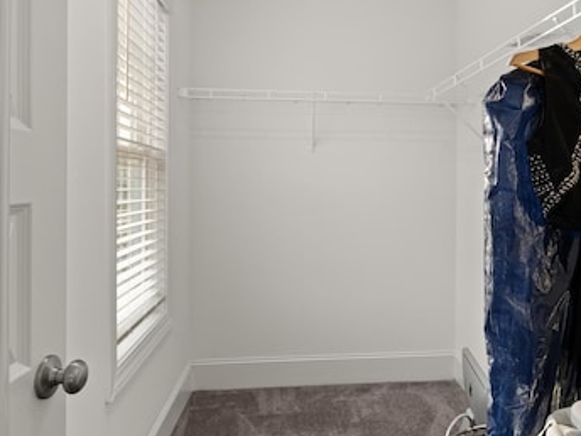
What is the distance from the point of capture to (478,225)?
2.62 m

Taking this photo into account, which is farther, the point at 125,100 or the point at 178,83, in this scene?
the point at 178,83

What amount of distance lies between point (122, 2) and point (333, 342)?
225 centimetres

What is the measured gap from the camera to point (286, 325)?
122 inches

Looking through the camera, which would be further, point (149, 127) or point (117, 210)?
point (149, 127)

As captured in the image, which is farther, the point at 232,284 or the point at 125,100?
the point at 232,284

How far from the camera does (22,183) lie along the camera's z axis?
84 centimetres

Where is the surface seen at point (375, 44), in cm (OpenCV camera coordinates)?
(56, -113, 295)

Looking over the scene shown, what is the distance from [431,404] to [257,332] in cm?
114

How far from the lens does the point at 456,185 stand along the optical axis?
9.88 ft

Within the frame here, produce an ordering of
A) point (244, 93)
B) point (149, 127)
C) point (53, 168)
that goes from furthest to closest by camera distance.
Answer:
point (244, 93) → point (149, 127) → point (53, 168)

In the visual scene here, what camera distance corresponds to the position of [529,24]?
2.01m

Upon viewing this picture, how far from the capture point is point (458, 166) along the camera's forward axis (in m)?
2.97

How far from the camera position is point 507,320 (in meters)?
1.07

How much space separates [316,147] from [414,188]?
0.70m

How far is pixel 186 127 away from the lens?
289cm

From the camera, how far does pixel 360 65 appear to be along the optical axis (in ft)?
9.69

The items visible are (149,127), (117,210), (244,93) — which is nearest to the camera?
(117,210)

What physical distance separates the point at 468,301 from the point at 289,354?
117cm

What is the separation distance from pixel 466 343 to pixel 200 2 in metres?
2.68

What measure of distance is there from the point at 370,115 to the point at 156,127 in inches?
52.4

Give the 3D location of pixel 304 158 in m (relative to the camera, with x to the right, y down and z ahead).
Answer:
(0.11, -0.39, 3.00)

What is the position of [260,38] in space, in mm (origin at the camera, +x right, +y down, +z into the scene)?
(-174, -1144, 2936)
